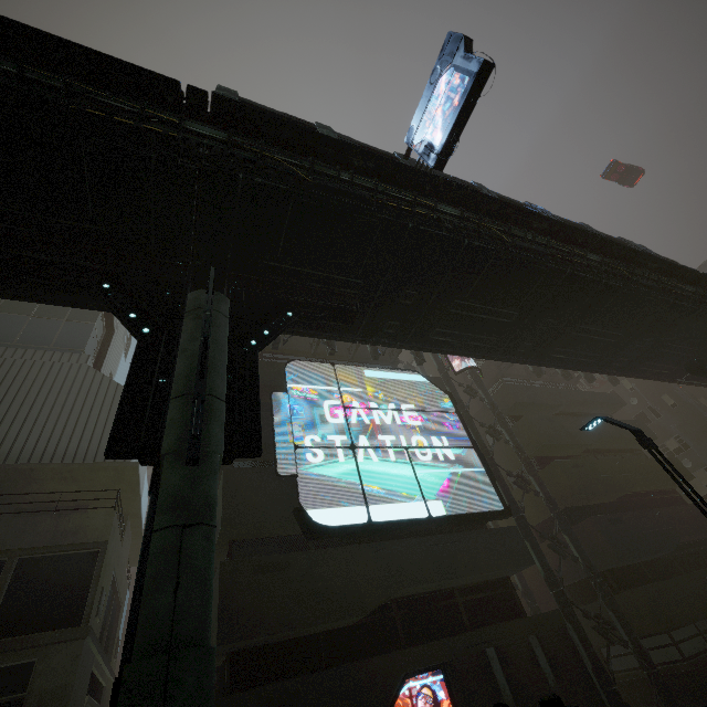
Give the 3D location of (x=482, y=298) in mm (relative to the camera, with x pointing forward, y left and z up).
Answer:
(11477, -4178, 1775)

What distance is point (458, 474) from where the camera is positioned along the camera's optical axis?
15.7 m

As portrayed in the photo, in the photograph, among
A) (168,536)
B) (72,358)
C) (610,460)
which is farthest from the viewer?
(610,460)

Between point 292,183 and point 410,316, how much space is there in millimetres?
5387

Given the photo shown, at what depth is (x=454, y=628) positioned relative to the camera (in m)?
12.7

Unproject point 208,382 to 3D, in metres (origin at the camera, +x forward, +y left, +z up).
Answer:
(5.36, 2.20, -0.44)

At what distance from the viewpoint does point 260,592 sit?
33.7 feet

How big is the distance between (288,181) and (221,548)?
1209 cm

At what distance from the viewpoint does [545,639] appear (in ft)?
39.9

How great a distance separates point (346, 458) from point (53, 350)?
17.1 m

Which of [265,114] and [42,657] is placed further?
[42,657]

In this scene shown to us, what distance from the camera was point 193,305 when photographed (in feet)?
21.5

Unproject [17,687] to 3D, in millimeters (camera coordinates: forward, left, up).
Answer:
(10336, 9835, -9771)

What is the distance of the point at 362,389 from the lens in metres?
17.5

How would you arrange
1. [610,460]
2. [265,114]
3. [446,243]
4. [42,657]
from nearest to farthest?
1. [265,114]
2. [446,243]
3. [42,657]
4. [610,460]

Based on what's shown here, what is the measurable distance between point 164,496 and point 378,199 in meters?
7.53

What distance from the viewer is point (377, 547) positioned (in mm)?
12414

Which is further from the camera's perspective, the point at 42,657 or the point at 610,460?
the point at 610,460

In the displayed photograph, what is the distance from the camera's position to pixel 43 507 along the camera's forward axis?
52.2 feet

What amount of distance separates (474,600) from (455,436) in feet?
21.6

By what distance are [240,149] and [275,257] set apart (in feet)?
7.95

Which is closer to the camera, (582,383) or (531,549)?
(531,549)

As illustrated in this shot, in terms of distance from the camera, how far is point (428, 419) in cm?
1758
